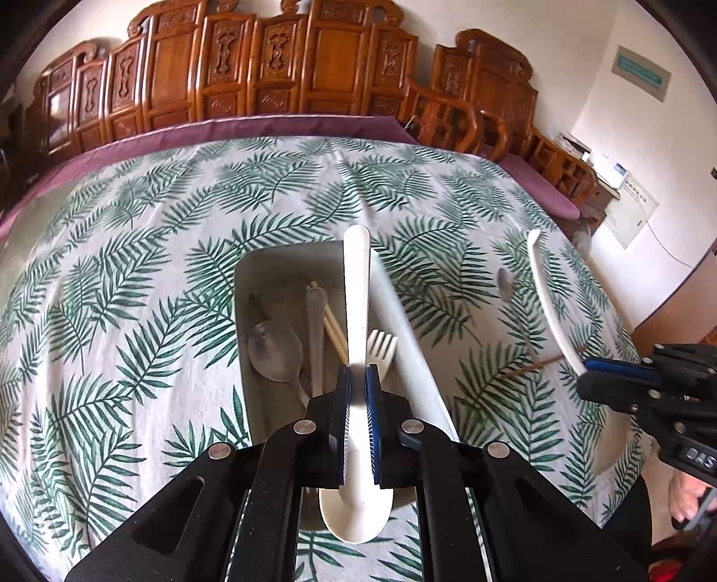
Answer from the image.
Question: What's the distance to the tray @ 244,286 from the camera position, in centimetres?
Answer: I'd say 21.2 cm.

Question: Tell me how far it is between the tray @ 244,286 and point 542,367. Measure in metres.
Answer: Straight line: 0.325 m.

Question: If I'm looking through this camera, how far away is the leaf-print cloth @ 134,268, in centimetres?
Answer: The camera is 23.9 cm from the leaf-print cloth @ 134,268.

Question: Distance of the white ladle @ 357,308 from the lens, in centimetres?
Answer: Estimated at 13.0 cm.

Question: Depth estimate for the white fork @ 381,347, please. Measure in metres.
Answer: It's roughly 0.224 m from the lens.

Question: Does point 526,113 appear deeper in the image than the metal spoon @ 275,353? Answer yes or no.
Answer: Yes

